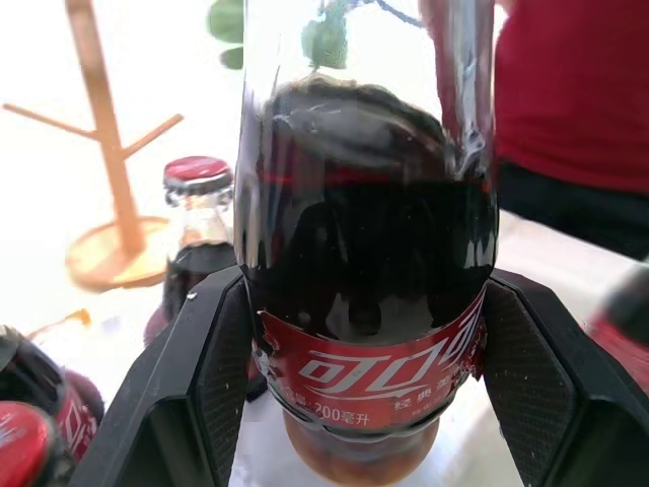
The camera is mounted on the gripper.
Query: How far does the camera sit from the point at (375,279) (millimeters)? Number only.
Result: 66
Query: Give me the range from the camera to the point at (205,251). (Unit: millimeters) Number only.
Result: 183
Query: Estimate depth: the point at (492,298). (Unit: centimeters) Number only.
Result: 8.5
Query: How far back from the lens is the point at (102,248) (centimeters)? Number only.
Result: 41.3
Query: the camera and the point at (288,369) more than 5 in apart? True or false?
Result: false
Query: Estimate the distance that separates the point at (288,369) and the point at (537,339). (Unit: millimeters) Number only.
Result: 46
